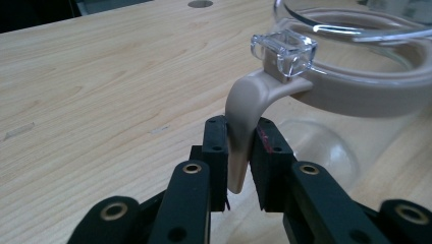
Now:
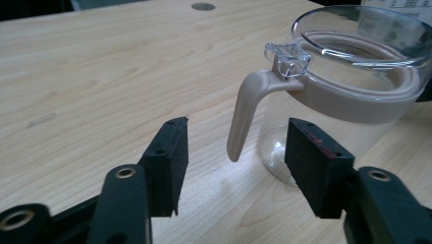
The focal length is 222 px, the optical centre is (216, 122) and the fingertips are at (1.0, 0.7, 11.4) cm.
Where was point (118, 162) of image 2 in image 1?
[94, 173]
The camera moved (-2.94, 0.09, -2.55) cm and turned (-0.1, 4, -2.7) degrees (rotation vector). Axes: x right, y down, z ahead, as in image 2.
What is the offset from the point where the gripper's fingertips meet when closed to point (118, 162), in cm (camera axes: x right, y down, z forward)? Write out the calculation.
Same point in image 1: (94, 173)
Lens distortion: small
Without the rotation = (94, 173) rotated by (0.1, -4, 2.7) degrees = (71, 168)
Shift in x = 71 - 118 = -47 px
Pixels from centre = 71 - 216 = -145 px
Depth = (focal length · move right - pixels from centre · move ahead) / shift = (222 · (-2.94) - (-145) · (-2.55)) / (-47) = (-652.68 - 369.75) / (-47) = -1022.43 / (-47) = 21.8 cm
Right of the camera = (x - centre x) · depth / focal length = (118 - 216) · 21.8 / 222 = -9.6 cm
Down from the camera = (y - centre y) · depth / focal length = (162 - 122) · 21.8 / 222 = 3.9 cm
Offset = (right, down, depth) - fingertips = (-9.6, 3.9, 21.8) - (1.0, 0.7, 11.4) = (-10.6, 3.2, 10.4) cm
Between the fingers? no
